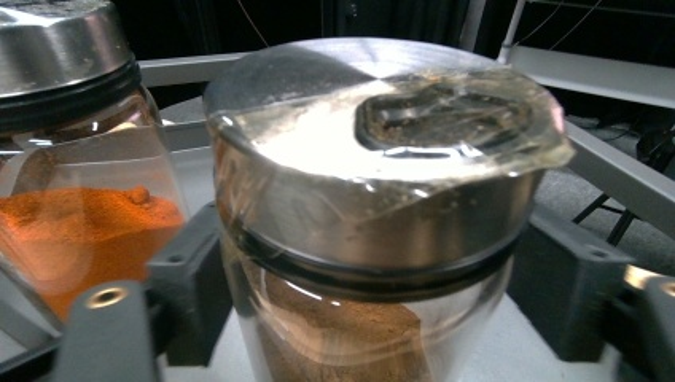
Q1. Is the surface at (554, 80) further back in the scene than the surface at (118, 185)? (Y/N)
A1. Y

Q2. What is the depth value of the surface at (91, 174)? (Unit: cm)
A2. 12.7 centimetres

Q3. Which one is deeper in the image, the surface at (139, 199) or the surface at (581, 46)?
A3. the surface at (581, 46)

Q4. the depth at the surface at (102, 109)? (Unit: cm)
A4. 12.0 centimetres

Q5. Between the surface at (581, 46) and the surface at (139, 199), what's the distance? (Unit: cm)
A5. 259.5 centimetres

Q6. Say whether the surface at (80, 177) is located less than 18 centimetres from the camera that shot this. (Y/N)
A6. Y

